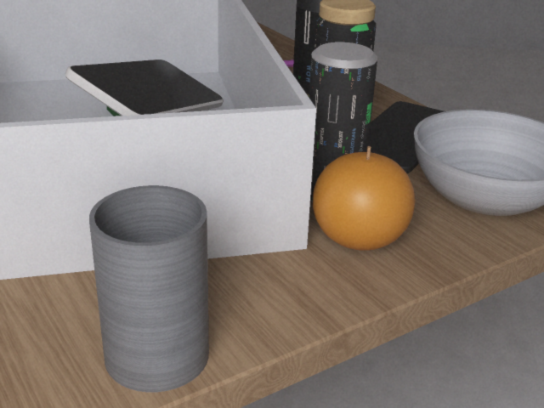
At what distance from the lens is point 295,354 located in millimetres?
484

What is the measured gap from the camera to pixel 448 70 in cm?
275.6

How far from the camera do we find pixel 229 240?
567mm

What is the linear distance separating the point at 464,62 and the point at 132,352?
2.61m

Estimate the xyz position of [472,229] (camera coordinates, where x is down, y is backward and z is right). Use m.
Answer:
(0.022, -0.620, 0.167)

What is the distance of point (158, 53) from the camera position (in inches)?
34.87

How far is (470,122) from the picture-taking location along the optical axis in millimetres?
703

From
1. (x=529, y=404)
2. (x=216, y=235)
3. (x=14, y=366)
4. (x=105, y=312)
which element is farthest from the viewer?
(x=529, y=404)

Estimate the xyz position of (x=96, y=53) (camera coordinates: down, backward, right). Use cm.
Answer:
(-17.6, -86.9, -20.6)

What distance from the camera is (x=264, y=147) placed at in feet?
1.75

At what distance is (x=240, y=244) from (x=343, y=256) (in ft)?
0.27

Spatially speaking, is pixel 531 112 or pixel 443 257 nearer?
pixel 443 257

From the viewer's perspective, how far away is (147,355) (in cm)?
43.3

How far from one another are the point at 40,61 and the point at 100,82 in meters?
0.32

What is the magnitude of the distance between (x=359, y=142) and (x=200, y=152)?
15.2 centimetres

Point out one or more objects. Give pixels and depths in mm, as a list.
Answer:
- can (341, 101): 588 mm
- mug (152, 286): 408 mm
- phone (144, 87): 612 mm
- bowl (484, 155): 704 mm

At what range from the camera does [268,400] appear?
1.28 metres

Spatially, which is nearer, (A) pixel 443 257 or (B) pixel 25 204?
(B) pixel 25 204
